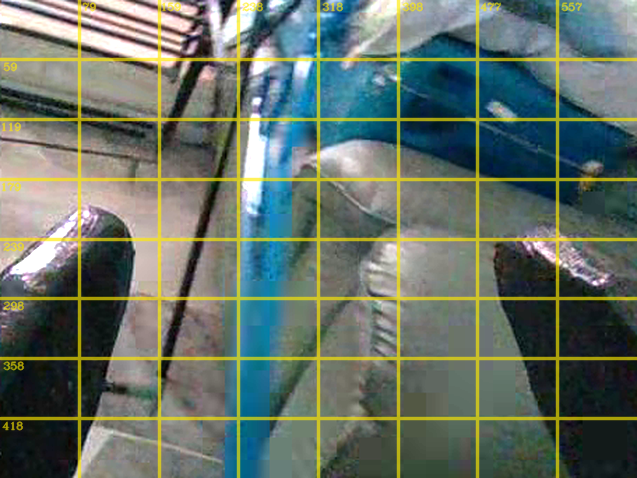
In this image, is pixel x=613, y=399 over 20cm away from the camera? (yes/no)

no

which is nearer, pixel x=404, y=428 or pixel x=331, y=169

pixel x=404, y=428

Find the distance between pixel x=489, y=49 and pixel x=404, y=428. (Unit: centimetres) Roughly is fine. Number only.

50

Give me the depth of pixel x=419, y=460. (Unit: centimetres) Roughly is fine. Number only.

46

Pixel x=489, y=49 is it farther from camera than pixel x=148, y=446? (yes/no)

no

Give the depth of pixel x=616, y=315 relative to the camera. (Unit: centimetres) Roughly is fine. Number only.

7

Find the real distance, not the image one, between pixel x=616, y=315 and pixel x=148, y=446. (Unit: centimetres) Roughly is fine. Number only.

89

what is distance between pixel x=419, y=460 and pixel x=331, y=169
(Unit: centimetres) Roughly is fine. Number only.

34

